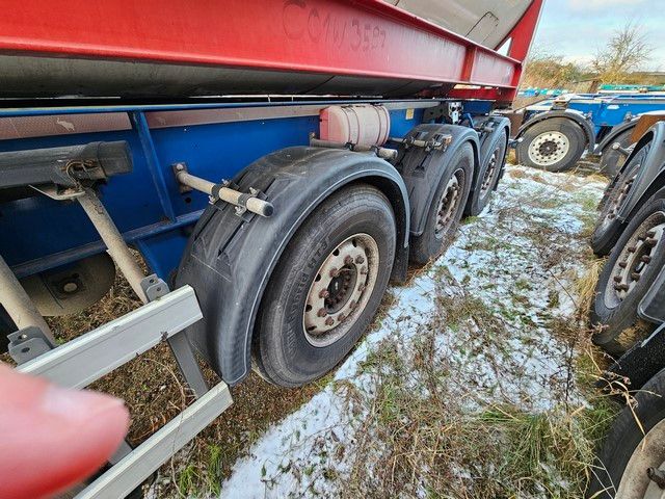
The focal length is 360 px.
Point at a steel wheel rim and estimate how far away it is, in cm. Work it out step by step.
Position in the image: (341, 290)
Endpoints: (313, 345), (368, 234)
Size in the image = √((368 − 313)² + (345 − 234)²) = 124 px
Physical size ≈ 66.7 cm
Distance = focal length × physical size / size in the image = 360 × 66.7 / 124 = 193.6 cm
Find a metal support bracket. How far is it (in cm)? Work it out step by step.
Position in the image: (178, 341)
Endpoints: (149, 276), (202, 395)
Size in the image = √((202 − 149)² + (395 − 276)²) = 130 px
Physical size ≈ 45.3 cm
Distance = focal length × physical size / size in the image = 360 × 45.3 / 130 = 125.4 cm
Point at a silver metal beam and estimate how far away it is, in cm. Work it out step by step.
Position in the image: (116, 340)
Endpoints: (21, 371), (197, 303)
Size in the image = √((197 − 21)² + (371 − 303)²) = 189 px
Physical size ≈ 53.8 cm
Distance = focal length × physical size / size in the image = 360 × 53.8 / 189 = 102.5 cm
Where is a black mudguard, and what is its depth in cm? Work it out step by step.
Position in the image: (261, 242)
Endpoints: (188, 336), (352, 153)
Size in the image = √((352 − 188)² + (336 − 153)²) = 246 px
Physical size ≈ 95.3 cm
Distance = focal length × physical size / size in the image = 360 × 95.3 / 246 = 139.5 cm
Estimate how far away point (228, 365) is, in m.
1.355
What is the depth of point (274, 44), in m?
1.195
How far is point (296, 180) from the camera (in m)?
1.413
